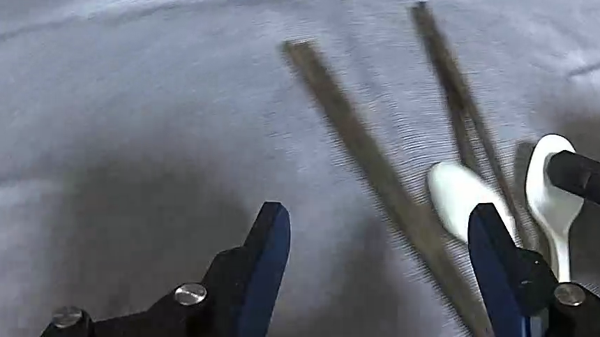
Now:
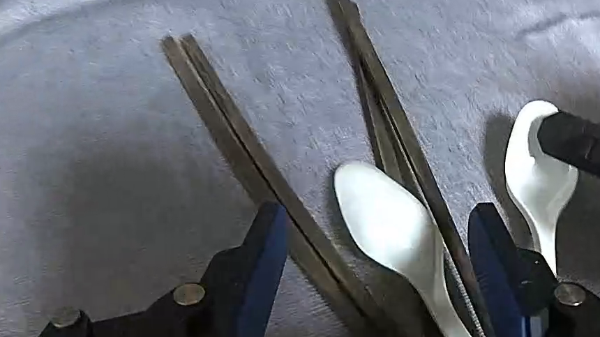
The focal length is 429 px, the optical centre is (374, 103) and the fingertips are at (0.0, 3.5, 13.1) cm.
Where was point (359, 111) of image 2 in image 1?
[446, 122]
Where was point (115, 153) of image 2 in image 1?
[227, 135]
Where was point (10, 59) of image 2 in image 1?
[127, 38]
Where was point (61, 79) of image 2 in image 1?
[184, 63]
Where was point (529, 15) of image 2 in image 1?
[576, 60]
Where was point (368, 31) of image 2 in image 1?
[455, 59]
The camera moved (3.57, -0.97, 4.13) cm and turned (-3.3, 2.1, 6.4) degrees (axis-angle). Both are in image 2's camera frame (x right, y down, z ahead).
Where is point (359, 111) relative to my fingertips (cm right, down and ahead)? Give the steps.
Match in image 1: (446, 122)
Lens distortion: small
Without the rotation = (446, 122) rotated by (3.3, -2.1, -6.4) degrees = (430, 90)
Shift in x = 430 - 359 = 71 px
Pixels from centre = 430 - 374 = 56 px
Depth = (focal length · move right - pixels from centre · move ahead) / shift = (429 · 3.57 - 56 · 4.13) / 71 = (1531.53 - 231.28) / 71 = 1300.25 / 71 = 18.3 cm
Right of the camera = (x - centre x) · depth / focal length = (359 - 374) · 18.3 / 429 = -0.6 cm
Down from the camera = (y - centre y) · depth / focal length = (111 - 103) · 18.3 / 429 = 0.3 cm
From the fingertips = (right, down, depth) - fingertips = (-0.6, 0.3, 18.3) - (0.0, 3.5, 13.1) = (-0.6, -3.2, 5.2) cm
If I closed now, would that point be between the fingertips? no
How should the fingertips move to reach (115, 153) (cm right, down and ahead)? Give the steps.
Match in image 1: (227, 135)
Lens distortion: too large to triangulate
Estimated depth ≈ 14.2 cm
Right of the camera ≈ -9.9 cm
Down from the camera ≈ 1.9 cm
From the fingertips = (right, down, depth) - fingertips = (-9.9, 1.9, 14.2) - (0.0, 3.5, 13.1) = (-9.9, -1.6, 1.1) cm
If I closed now, would that point be between the fingertips? no
